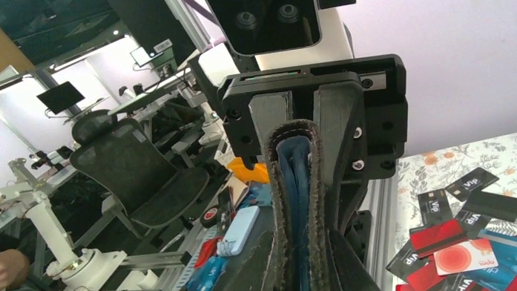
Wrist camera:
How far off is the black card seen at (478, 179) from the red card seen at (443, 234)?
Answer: 14.6 cm
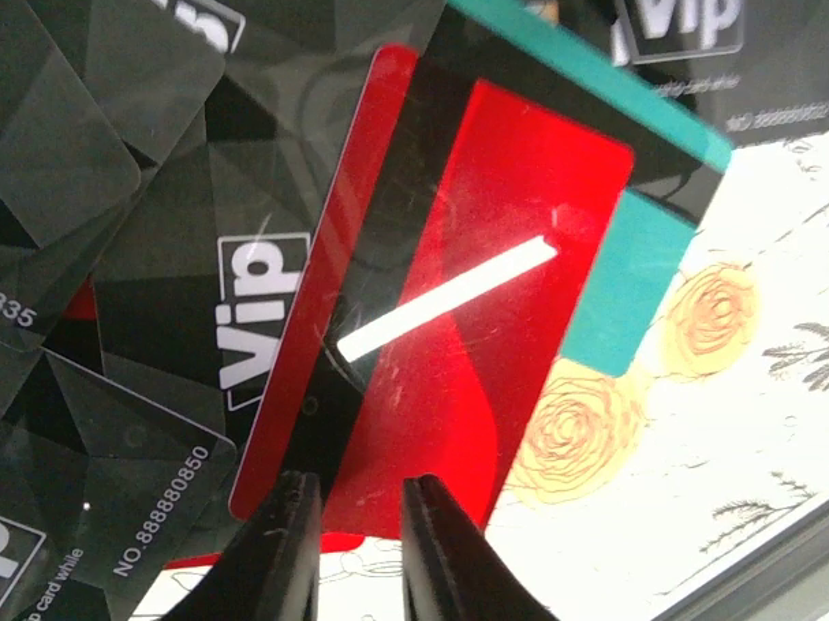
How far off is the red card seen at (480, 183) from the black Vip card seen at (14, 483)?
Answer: 9.2 cm
